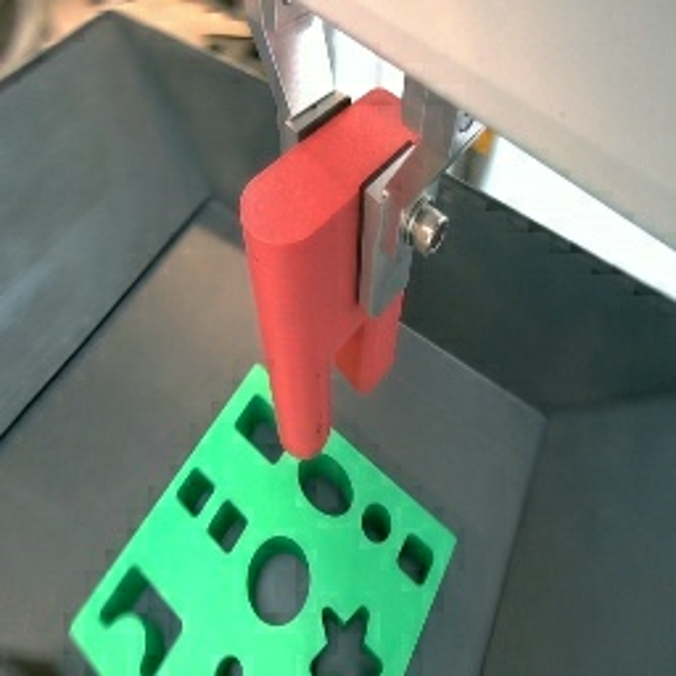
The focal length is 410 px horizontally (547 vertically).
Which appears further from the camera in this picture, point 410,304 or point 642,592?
point 410,304

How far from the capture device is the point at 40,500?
0.41 m

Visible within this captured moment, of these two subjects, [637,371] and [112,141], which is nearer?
[637,371]

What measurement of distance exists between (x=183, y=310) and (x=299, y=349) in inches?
16.44

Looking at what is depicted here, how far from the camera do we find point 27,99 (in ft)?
1.52

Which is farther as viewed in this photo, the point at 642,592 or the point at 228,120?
the point at 228,120

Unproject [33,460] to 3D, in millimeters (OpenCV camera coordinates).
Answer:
(-313, 97, 430)

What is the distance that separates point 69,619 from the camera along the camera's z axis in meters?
0.37

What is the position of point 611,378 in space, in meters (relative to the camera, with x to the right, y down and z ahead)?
(0.282, 0.031, 0.410)

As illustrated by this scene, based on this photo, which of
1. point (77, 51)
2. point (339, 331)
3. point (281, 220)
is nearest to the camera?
point (281, 220)

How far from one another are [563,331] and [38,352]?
567mm

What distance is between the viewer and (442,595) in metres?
0.39

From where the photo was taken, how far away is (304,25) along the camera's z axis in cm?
12.0

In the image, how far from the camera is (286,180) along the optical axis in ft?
0.39

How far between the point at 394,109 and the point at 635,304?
34.8 centimetres

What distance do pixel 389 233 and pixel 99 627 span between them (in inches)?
13.68

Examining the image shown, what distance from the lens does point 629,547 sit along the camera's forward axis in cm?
33.4

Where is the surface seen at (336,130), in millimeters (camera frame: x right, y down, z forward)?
(2, -49, 128)

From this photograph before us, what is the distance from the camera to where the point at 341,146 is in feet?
0.41

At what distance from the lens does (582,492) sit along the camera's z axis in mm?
388

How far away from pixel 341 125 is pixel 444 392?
0.39 meters

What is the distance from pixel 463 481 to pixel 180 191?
1.507 ft

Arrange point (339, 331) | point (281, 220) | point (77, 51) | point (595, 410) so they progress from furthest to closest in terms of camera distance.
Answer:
point (77, 51), point (595, 410), point (339, 331), point (281, 220)
